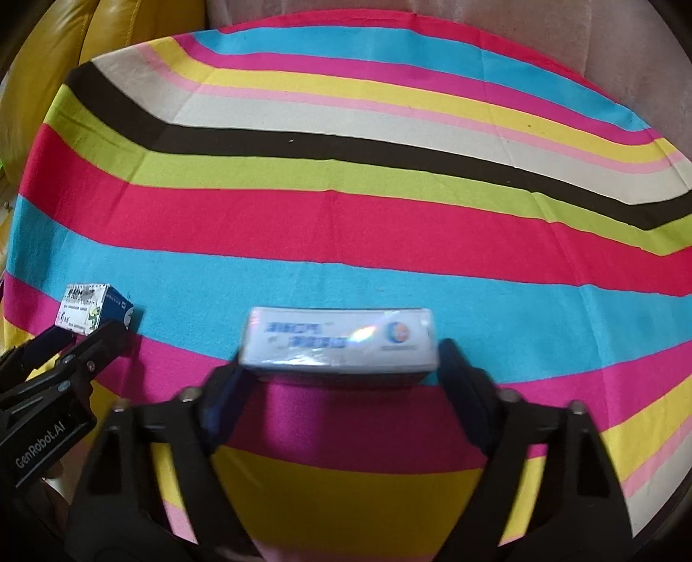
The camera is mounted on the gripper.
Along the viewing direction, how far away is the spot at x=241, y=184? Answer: Depth: 19.6 centimetres.
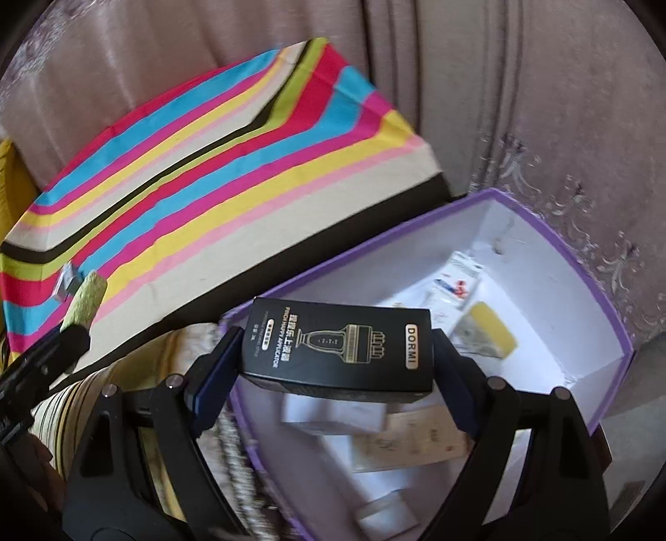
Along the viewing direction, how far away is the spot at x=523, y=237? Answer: Depth: 22.8 centimetres.
